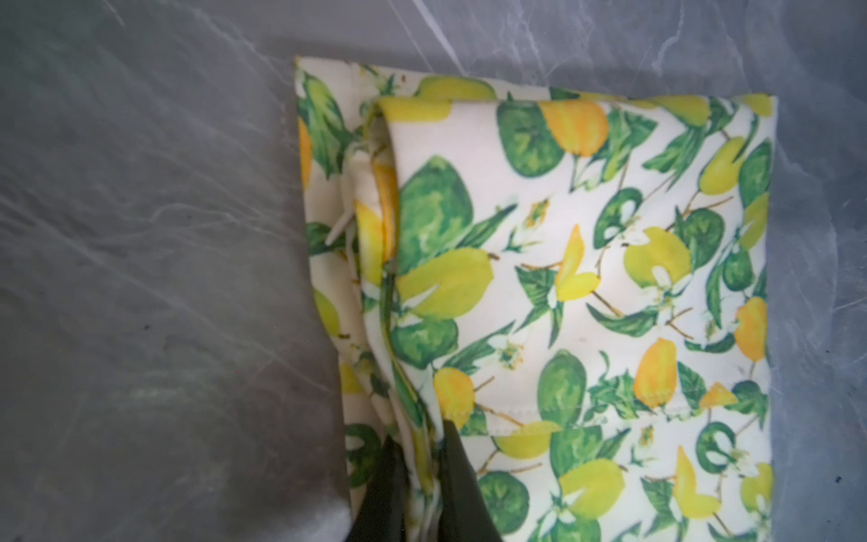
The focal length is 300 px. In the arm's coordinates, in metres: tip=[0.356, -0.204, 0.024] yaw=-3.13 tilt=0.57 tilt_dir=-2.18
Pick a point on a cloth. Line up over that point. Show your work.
Cloth: at (540, 296)
Spot straight below the gripper: (415, 424)
Error right in the picture ≈ 0.033 m
Error up in the picture ≈ 0.042 m
Picture right, in the arm's axes = (cos(yaw), sin(yaw)) = (cos(-3.13), sin(-3.13)) = (-1.000, -0.012)
Picture up, in the arm's axes = (-sin(yaw), cos(yaw)) = (0.012, -1.000)
Move = error right × picture right + error up × picture up = 0.033 × (-1.000, -0.012) + 0.042 × (0.012, -1.000) = (-0.032, -0.042) m
New position = tip + move = (0.356, -0.204) + (-0.032, -0.042) = (0.324, -0.246) m
Distance to move = √((-0.032)² + (-0.042)²) = 0.053 m
Already lined up (within 0.02 m)? 0.053 ≥ 0.02, so no
